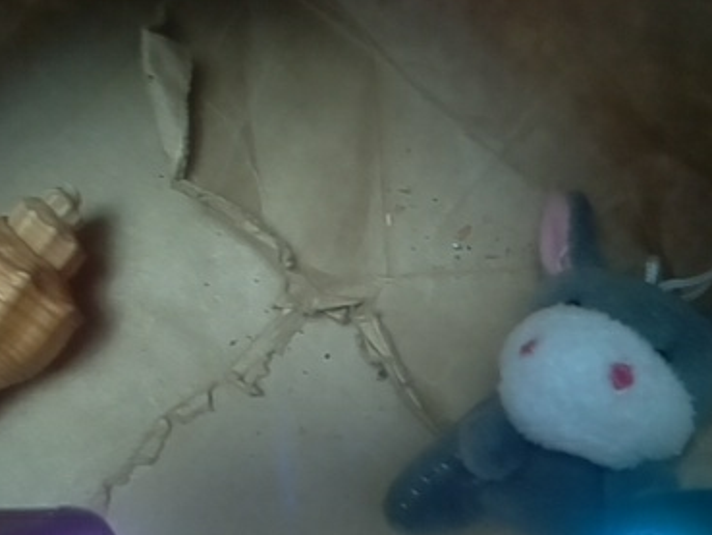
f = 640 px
1. What is the depth value of the spot at pixel x=647, y=105, in m? Leave out the unit.
0.135
2. What depth does the camera see the spot at pixel x=307, y=109 at, in m? Leave out the unit.
0.153
3. Which is the far one, the spot at pixel x=629, y=14 or the spot at pixel x=375, y=31?
spot at pixel x=375, y=31
4. What's the distance to the spot at pixel x=429, y=105 from the camera position, in m? Leave out the unit.
0.157
5. From the spot at pixel x=307, y=109, how far is the spot at pixel x=429, y=105, in m? Leave out the unit.
0.029
